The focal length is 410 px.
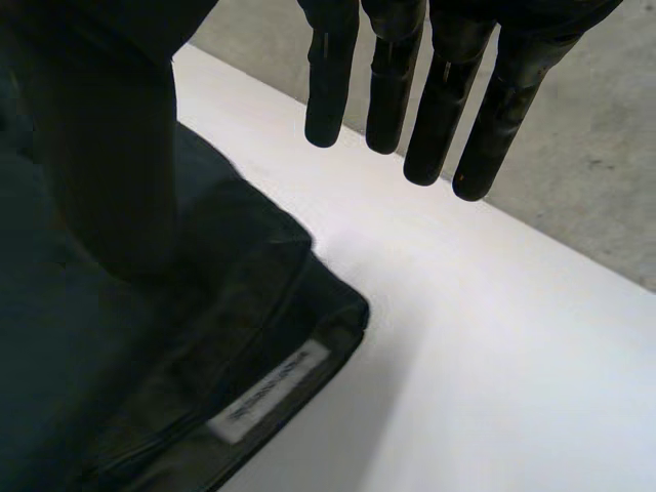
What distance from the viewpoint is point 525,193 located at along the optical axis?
53.9 centimetres

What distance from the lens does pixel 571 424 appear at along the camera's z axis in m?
0.27

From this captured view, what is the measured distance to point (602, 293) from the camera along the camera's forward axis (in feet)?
1.50

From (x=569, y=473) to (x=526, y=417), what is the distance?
35mm

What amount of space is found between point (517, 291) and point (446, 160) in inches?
9.62

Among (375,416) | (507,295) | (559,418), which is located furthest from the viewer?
(507,295)

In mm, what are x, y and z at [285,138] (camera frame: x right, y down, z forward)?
(-46, -124, 482)

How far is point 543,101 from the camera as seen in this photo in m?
0.49

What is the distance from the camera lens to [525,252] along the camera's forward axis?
1.541 ft

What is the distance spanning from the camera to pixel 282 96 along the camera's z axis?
61.9cm

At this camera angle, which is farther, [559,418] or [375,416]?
[559,418]

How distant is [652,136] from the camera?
0.46 m

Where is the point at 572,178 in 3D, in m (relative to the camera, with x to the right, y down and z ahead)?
(0.314, -0.081, 0.508)

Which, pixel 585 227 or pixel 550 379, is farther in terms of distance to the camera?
pixel 585 227

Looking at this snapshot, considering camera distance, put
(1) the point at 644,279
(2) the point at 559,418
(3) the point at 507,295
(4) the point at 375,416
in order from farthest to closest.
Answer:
(1) the point at 644,279, (3) the point at 507,295, (2) the point at 559,418, (4) the point at 375,416

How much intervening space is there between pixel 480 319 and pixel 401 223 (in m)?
0.13

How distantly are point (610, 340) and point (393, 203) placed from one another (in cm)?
24.6

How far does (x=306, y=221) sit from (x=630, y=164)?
406 millimetres

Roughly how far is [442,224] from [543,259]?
5.42 inches

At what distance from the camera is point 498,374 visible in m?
0.28

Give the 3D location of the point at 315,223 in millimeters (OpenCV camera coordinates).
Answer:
(-8, -16, 351)

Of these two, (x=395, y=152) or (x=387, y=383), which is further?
(x=395, y=152)

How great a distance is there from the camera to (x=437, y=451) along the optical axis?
8.36 inches
